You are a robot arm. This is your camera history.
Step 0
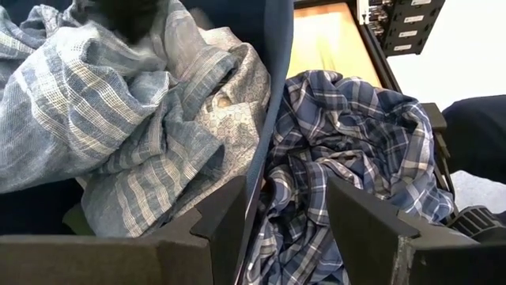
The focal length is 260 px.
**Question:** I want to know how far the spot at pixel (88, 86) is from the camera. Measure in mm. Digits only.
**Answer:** 151

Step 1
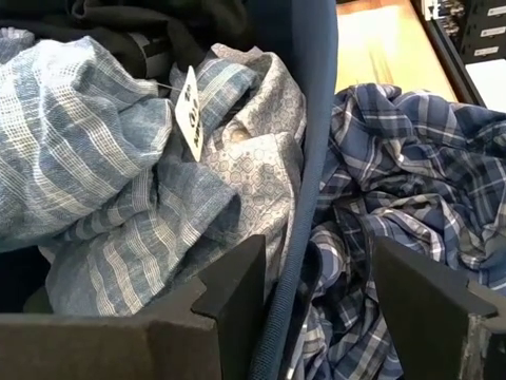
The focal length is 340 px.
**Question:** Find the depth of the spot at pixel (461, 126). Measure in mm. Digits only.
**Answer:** 208

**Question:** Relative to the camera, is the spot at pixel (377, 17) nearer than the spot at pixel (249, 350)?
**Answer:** No.

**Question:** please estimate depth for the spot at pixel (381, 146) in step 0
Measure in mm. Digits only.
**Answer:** 232

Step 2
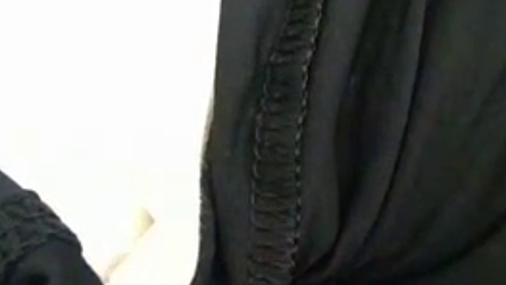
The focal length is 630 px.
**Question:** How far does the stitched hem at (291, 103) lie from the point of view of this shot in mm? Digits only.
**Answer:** 94

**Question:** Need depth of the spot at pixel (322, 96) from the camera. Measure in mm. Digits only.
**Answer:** 94

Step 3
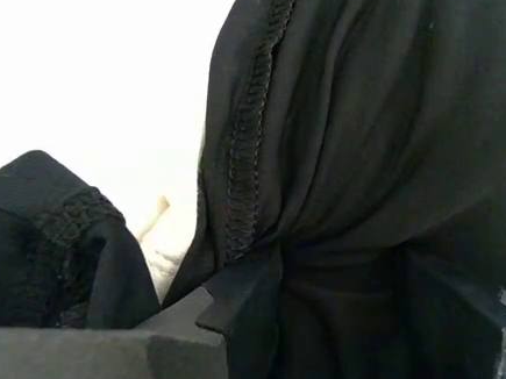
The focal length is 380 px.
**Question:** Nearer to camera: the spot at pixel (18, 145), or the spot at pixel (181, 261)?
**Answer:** spot at pixel (181, 261)

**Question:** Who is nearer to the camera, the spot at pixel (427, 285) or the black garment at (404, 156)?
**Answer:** spot at pixel (427, 285)

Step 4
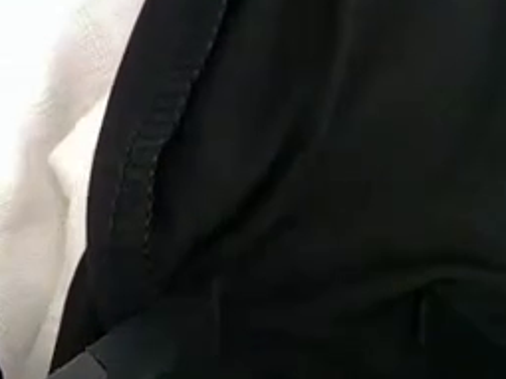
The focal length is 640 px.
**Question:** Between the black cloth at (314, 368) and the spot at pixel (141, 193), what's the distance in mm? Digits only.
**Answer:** 41

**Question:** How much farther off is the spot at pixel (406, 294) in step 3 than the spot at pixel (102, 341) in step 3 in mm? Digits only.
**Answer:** 53

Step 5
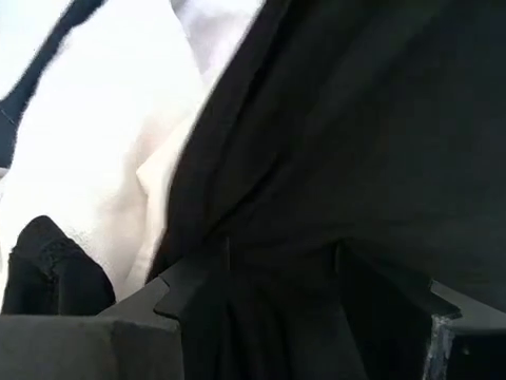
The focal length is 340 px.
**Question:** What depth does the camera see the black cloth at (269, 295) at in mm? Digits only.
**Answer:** 109

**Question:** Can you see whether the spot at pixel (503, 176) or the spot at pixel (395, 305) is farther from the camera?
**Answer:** spot at pixel (503, 176)

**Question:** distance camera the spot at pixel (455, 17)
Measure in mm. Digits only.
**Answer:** 107

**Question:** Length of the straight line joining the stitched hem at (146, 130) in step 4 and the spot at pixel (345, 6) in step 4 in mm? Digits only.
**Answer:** 41

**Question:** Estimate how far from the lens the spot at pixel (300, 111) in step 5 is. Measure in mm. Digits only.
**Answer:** 108

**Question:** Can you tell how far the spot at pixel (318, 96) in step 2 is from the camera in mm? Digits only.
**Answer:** 94

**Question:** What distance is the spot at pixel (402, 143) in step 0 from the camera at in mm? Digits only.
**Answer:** 215

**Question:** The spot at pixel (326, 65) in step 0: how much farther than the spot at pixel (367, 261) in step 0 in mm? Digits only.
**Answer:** 425

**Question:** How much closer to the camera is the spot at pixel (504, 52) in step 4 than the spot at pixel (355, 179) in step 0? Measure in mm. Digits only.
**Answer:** 100

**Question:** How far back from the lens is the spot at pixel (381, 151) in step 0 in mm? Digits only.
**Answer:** 231

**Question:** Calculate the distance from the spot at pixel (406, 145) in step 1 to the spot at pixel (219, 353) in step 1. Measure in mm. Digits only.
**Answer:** 205

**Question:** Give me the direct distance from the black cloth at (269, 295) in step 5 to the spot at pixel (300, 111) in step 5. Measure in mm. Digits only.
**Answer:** 59

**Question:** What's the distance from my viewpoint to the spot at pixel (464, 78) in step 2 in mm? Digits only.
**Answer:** 94

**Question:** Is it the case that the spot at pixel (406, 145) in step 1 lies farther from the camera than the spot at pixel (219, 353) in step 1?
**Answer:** Yes.

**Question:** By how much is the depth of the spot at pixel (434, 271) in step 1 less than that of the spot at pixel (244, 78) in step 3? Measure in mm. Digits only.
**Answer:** 21

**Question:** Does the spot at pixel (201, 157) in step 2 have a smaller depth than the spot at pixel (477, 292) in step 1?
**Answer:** No.

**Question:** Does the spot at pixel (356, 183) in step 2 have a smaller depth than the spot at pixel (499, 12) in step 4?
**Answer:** Yes.

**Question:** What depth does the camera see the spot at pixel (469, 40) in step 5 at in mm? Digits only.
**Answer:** 108

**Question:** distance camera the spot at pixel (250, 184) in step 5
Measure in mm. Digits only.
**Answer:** 105

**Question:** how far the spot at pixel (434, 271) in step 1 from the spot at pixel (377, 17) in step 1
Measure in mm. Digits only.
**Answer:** 590

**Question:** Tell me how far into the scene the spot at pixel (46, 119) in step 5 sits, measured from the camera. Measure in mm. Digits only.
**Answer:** 107

